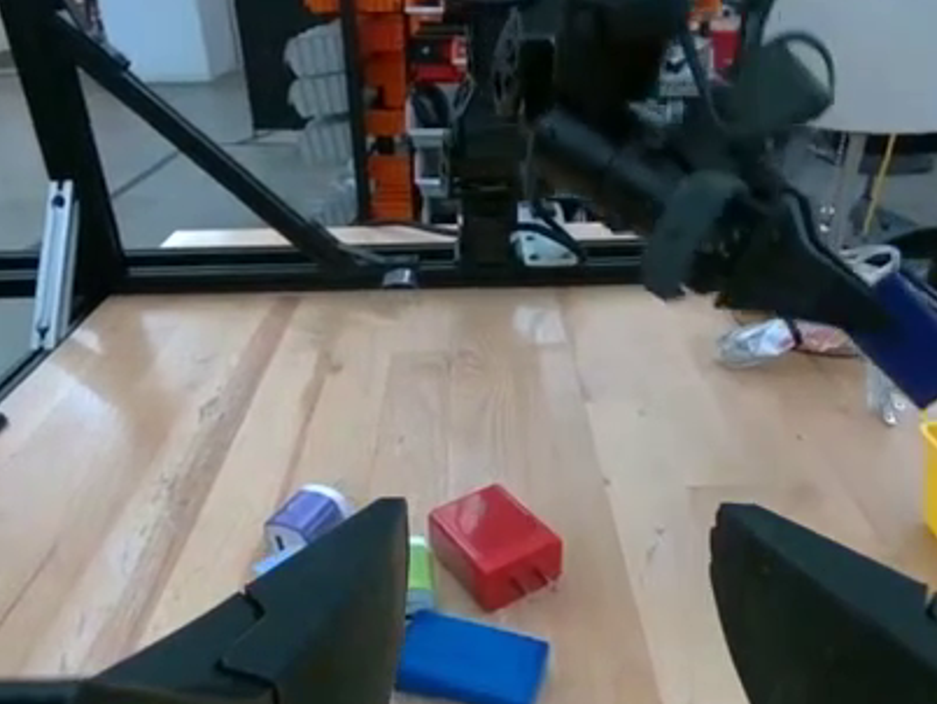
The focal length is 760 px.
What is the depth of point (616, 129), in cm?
39.0
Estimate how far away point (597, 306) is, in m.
0.667
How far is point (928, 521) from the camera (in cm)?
39.8
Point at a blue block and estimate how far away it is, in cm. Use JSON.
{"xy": [471, 663], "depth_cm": 31.9}
